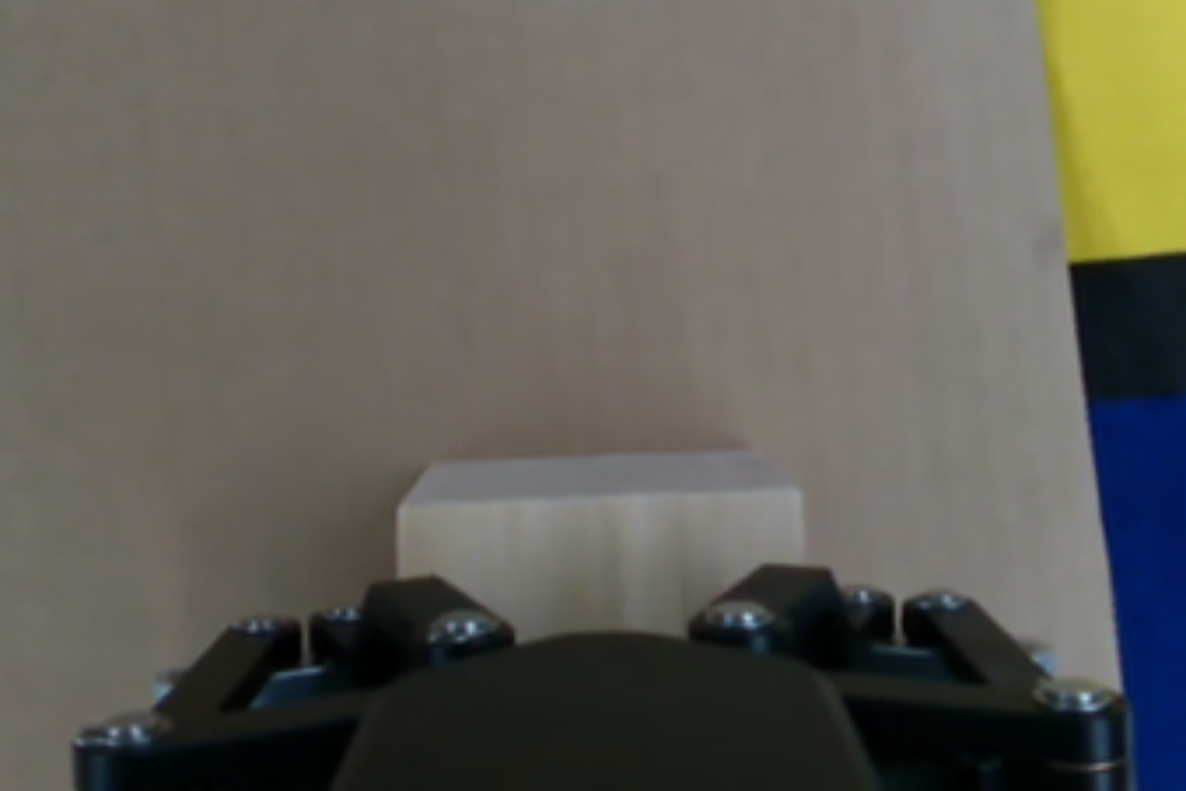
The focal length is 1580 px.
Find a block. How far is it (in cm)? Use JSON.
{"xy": [586, 540], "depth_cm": 20.3}
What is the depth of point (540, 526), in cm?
20.3
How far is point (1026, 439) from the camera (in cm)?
29.2
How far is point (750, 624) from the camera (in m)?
0.152
